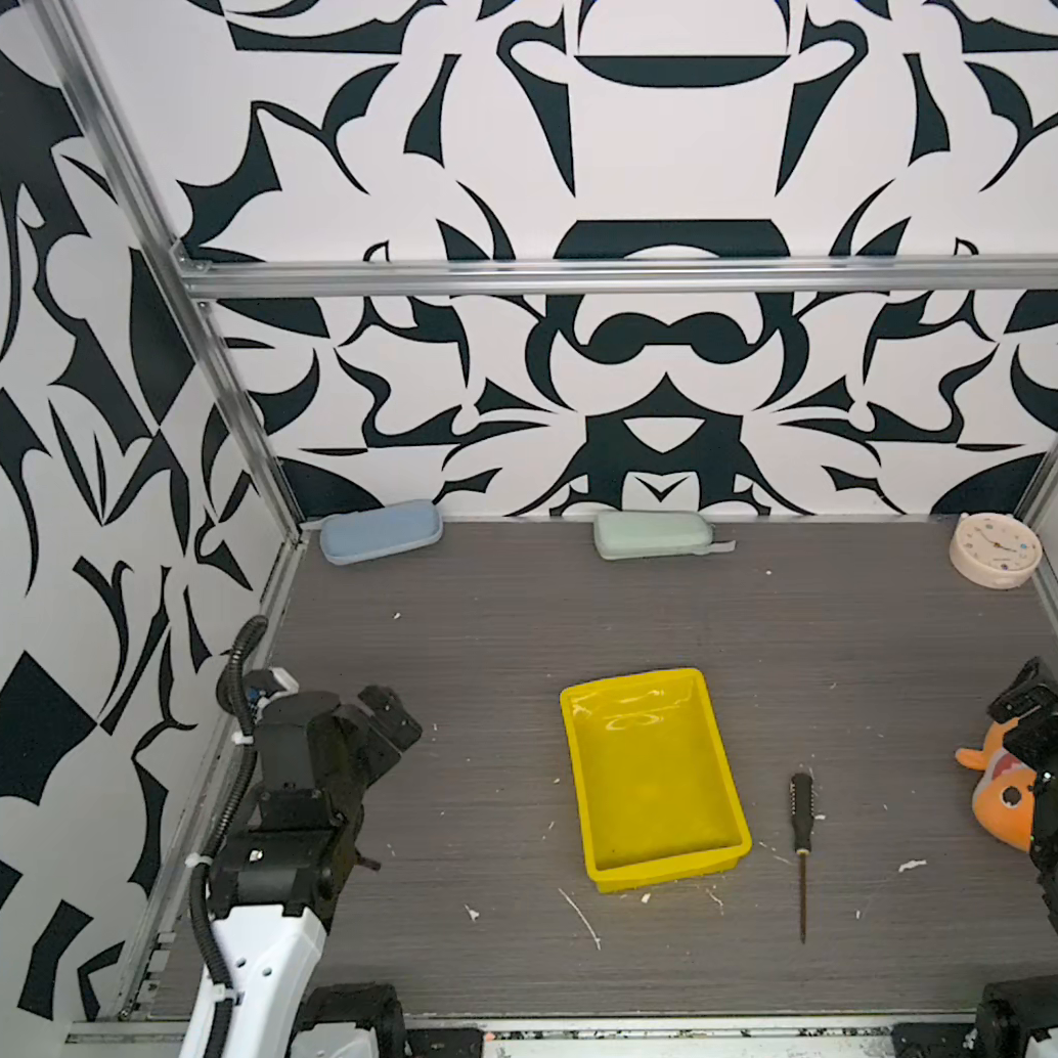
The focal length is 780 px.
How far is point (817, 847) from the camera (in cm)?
91.1
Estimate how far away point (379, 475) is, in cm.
121.2
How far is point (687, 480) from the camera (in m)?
1.223
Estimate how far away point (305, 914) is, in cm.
51.2
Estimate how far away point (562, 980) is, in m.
0.811
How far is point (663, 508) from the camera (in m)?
1.266
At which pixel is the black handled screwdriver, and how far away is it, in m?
(800, 793), 0.923 m
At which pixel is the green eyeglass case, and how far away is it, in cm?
(617, 536), 117.1 cm
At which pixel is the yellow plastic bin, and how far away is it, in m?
(656, 798), 0.930 m
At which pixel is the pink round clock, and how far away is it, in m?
(994, 549), 1.165 m
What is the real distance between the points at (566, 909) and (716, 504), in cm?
67.5
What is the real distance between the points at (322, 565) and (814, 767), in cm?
76.8
